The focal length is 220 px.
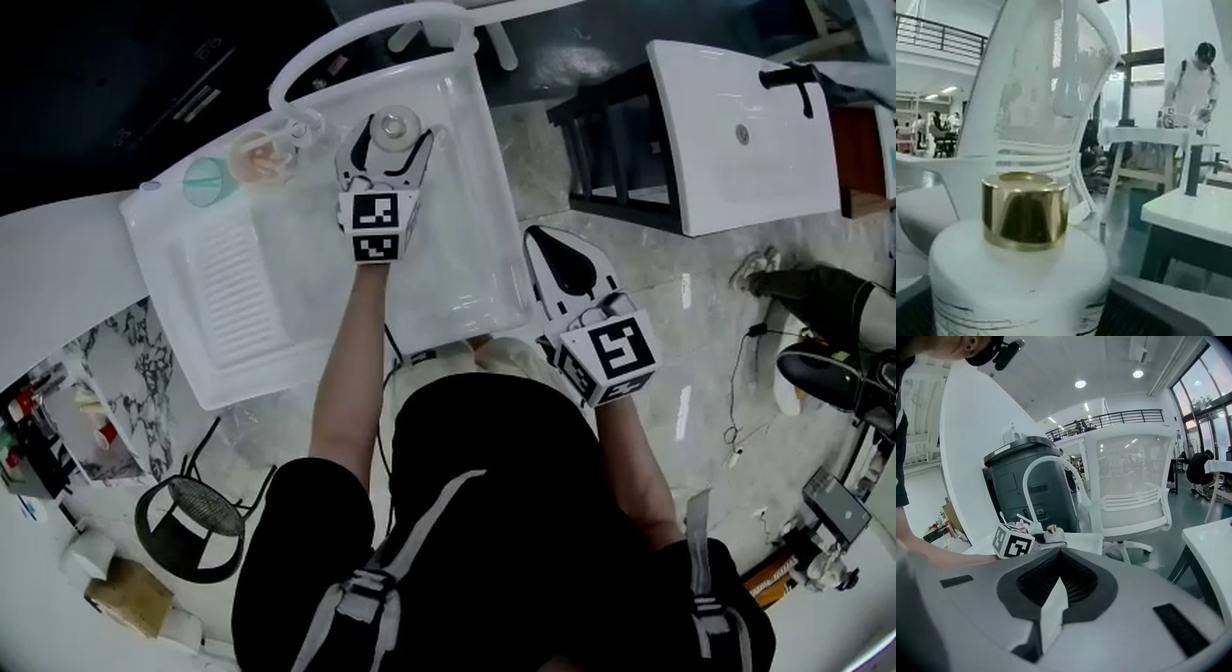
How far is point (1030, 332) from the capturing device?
66 millimetres

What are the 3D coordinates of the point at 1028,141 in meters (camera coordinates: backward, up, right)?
(-0.431, 0.053, -0.069)

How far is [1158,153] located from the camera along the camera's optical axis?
5.244 ft

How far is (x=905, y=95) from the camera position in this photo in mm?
4629

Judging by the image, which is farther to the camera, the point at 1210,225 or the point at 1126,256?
the point at 1126,256

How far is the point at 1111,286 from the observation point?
95mm

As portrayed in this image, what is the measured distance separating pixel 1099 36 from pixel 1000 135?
1.044 ft

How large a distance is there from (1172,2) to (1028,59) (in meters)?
5.247

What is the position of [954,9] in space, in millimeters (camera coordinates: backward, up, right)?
(-4566, 4173, -2657)

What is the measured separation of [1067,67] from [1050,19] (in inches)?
8.66

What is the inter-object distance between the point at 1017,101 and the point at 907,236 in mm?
379

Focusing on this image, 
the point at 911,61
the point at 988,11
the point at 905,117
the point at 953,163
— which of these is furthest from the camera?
the point at 988,11

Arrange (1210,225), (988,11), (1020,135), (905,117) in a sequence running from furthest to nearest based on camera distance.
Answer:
(988,11), (905,117), (1210,225), (1020,135)

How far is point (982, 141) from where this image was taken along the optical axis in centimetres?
32.8

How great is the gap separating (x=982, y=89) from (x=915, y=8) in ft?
20.876

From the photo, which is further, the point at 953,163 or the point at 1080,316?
the point at 953,163

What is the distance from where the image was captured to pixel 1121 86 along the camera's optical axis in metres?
5.149

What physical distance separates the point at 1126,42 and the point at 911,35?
5136 millimetres

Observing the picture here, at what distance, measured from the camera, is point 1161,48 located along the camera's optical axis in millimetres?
4457

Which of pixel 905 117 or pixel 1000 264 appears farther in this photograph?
pixel 905 117

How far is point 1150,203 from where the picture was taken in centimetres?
60.5

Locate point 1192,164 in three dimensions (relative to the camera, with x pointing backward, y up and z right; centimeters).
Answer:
(-77.5, 1.0, 46.4)

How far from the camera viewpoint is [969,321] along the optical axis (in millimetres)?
64
